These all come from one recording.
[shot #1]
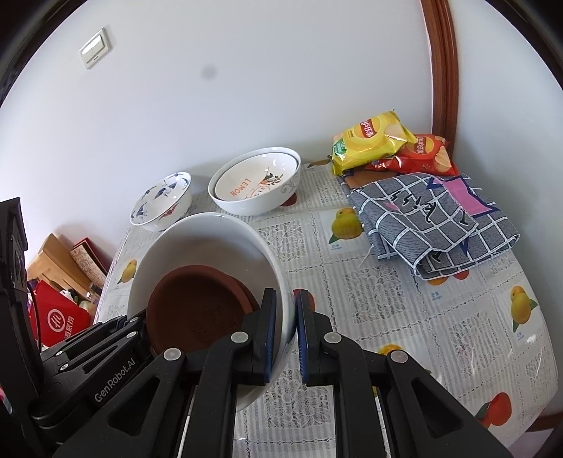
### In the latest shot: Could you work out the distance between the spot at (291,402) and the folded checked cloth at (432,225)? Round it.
Roughly 31 centimeters.

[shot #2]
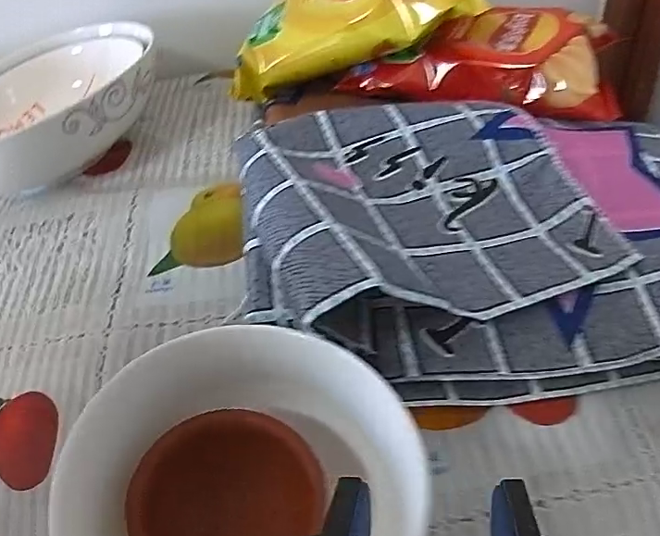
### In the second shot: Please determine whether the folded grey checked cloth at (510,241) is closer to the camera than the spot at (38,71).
Yes.

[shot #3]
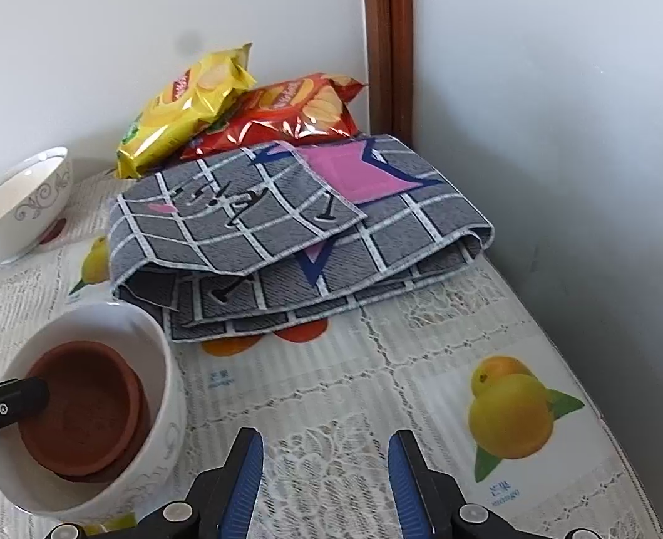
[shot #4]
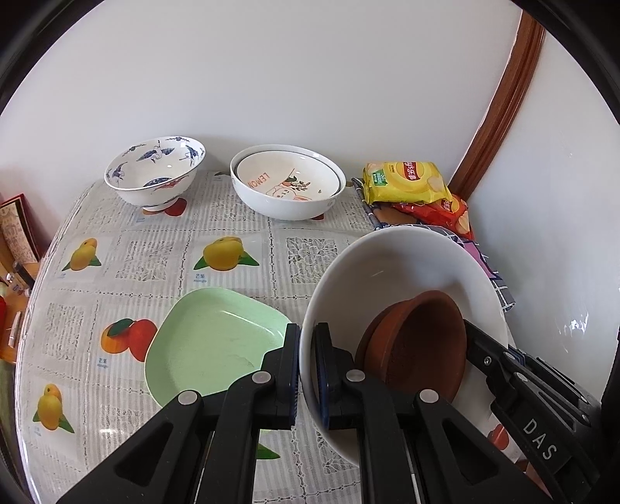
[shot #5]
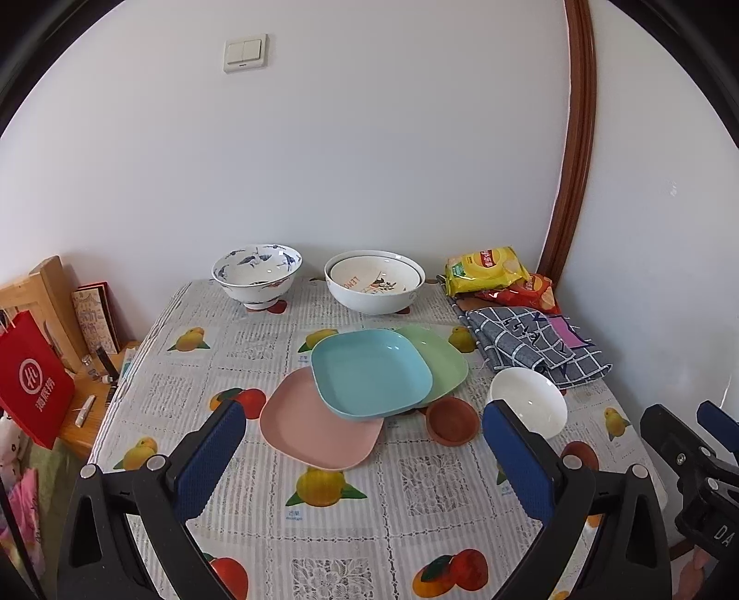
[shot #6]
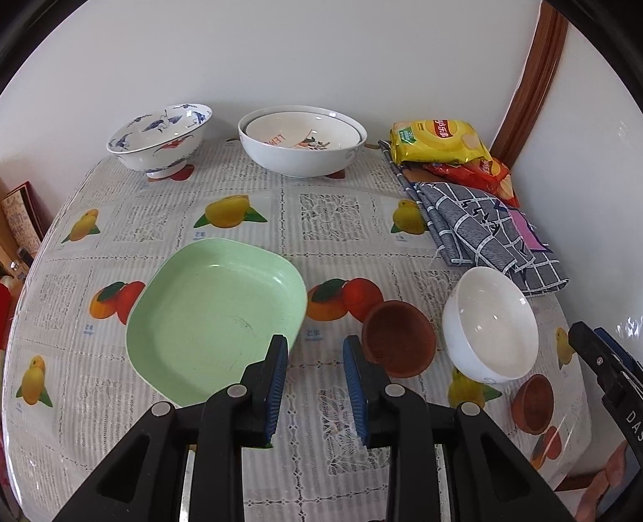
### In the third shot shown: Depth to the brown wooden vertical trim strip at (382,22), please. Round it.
Roughly 47 centimeters.

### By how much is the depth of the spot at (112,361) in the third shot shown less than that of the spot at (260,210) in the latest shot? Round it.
14 centimeters.

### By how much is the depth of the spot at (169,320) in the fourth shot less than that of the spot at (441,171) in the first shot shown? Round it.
12 centimeters.

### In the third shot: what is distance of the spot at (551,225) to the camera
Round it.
Roughly 35 centimeters.

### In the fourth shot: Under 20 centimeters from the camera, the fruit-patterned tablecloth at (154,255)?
No.

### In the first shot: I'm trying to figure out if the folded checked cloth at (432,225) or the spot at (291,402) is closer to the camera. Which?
The spot at (291,402).

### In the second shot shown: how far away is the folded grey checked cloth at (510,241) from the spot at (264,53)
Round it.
Roughly 23 centimeters.

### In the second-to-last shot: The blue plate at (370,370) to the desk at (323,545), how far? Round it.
Roughly 23 centimeters.

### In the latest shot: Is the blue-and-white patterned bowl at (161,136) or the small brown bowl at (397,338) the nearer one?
The small brown bowl.

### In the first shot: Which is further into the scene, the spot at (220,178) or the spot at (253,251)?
The spot at (220,178).

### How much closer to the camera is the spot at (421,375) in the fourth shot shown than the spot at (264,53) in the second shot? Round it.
27 centimeters.

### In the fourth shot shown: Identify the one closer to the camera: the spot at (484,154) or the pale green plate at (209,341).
The pale green plate at (209,341).

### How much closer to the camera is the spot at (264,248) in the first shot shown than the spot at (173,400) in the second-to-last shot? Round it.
23 centimeters.

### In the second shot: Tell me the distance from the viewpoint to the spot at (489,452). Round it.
Roughly 22 centimeters.

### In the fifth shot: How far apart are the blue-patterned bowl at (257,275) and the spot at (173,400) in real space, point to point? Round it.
Roughly 33 centimeters.

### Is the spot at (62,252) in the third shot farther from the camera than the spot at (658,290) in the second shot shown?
Yes.

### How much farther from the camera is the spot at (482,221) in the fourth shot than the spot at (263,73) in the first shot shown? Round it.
17 centimeters.

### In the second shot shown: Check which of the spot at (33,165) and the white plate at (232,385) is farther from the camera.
The spot at (33,165).

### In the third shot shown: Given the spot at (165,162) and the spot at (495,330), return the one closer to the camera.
The spot at (495,330).

